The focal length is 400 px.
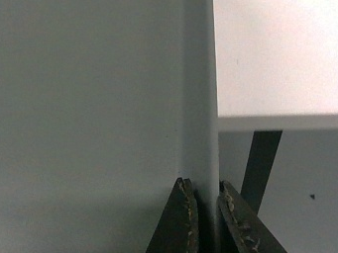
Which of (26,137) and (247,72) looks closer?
(26,137)

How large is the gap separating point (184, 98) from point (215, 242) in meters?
0.052

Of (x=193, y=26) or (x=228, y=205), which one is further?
(x=193, y=26)

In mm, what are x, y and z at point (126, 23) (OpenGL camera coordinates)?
(-15, 35, -134)

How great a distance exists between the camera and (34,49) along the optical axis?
128mm

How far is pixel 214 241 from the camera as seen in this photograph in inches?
3.48

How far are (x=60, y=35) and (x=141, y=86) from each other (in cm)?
3.4

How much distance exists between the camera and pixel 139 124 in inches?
4.66

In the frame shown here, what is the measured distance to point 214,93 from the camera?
0.355 feet

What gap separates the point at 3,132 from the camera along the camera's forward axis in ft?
0.378

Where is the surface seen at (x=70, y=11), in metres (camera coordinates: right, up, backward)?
(-0.034, 0.040, -0.136)

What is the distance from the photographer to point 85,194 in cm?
10.9

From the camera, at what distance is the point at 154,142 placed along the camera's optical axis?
11.7cm

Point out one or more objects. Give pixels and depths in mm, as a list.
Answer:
- tray (7, 55): 127 mm

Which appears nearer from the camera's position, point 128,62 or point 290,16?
point 128,62

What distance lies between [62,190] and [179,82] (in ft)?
0.161

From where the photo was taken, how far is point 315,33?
262 millimetres
